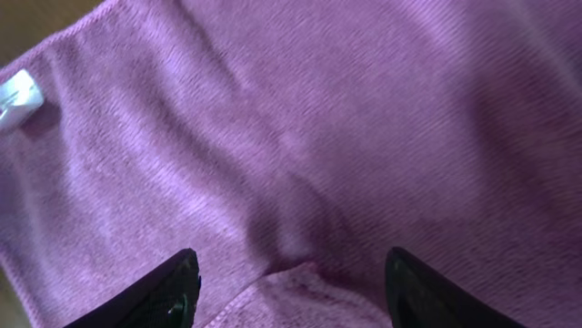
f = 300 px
Prompt: Please say distance from gripper finger tip until the cloth @ 277,133.
Response: From the fingertips, the distance to the cloth @ 277,133 comes to 6.2 centimetres.

Prompt: How far left or right should I steer the arm to line up with the small white tag @ 21,95?
Response: Taken left-right from the claw, the small white tag @ 21,95 is located 13.3 centimetres left.

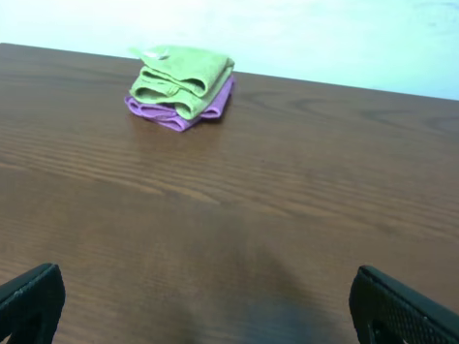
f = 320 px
Prompt: Please say distance from gripper finger tip until the cloth @ 184,76.
Response: From the fingertips, the distance to the cloth @ 184,76 comes to 35.1 centimetres.

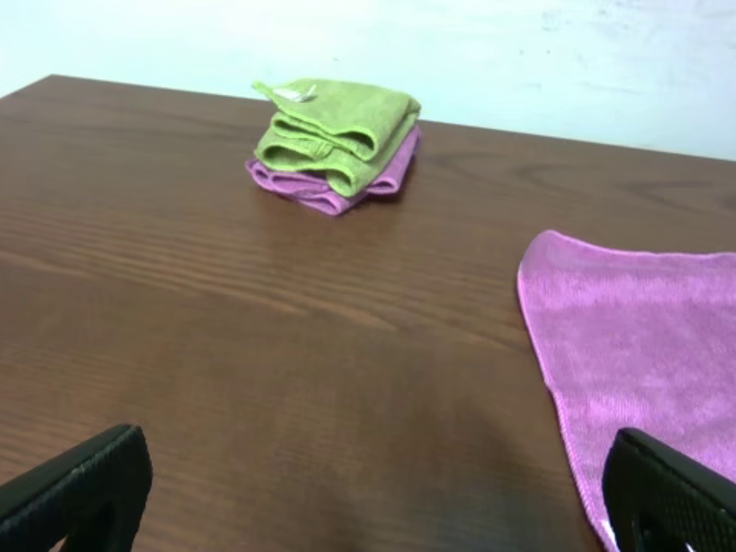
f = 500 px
Prompt: Please say distance from gripper finger tip until the cloth @ 698,345.
Response: From the fingertips, the distance to the cloth @ 698,345 comes to 32.5 centimetres.

